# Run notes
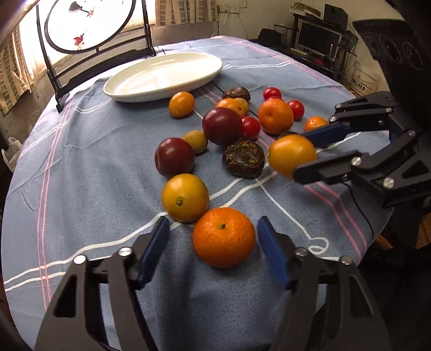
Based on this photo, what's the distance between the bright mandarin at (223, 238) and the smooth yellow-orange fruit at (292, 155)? 7.4 cm
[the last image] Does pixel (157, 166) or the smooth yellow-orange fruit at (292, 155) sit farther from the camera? pixel (157, 166)
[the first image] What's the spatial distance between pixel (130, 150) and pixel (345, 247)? 24.9 cm
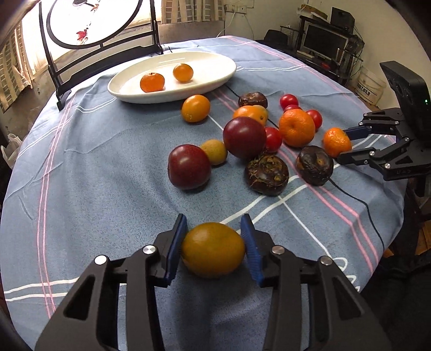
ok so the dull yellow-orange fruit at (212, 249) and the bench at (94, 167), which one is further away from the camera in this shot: the bench
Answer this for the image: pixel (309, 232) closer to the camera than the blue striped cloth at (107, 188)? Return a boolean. true
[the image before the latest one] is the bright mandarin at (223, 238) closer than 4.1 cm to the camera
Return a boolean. false
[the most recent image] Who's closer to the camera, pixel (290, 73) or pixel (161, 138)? pixel (161, 138)
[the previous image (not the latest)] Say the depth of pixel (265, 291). 9.1 cm
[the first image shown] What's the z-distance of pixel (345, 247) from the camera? 10.2 cm
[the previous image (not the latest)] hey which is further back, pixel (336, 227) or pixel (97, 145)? pixel (97, 145)
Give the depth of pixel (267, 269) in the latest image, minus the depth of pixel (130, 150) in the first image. -11.4 cm
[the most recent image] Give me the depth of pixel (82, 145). 18.0 cm
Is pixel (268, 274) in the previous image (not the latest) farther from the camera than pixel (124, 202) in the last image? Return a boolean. false
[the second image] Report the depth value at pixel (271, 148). 16.2 cm
